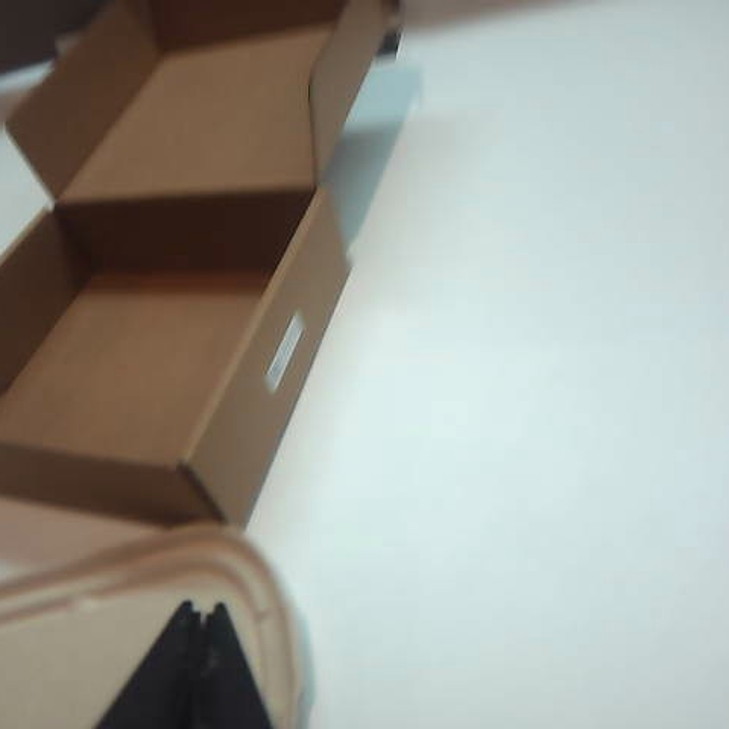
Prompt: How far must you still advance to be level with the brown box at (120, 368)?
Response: About 291 millimetres, forward only.

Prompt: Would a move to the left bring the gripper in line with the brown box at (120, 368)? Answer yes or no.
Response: yes

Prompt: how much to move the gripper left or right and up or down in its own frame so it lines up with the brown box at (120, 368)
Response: It's 88 millimetres to the left and 140 millimetres down in the gripper's frame.

